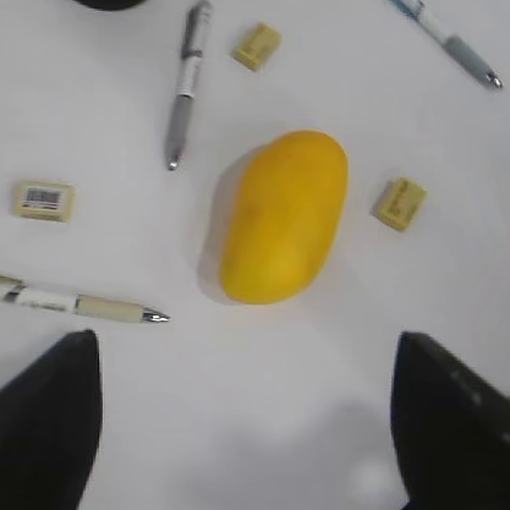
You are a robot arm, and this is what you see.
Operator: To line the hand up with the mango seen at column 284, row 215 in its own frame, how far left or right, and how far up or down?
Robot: 25 mm to the right and 48 mm down
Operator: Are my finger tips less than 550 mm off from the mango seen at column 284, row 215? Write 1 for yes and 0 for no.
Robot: 1
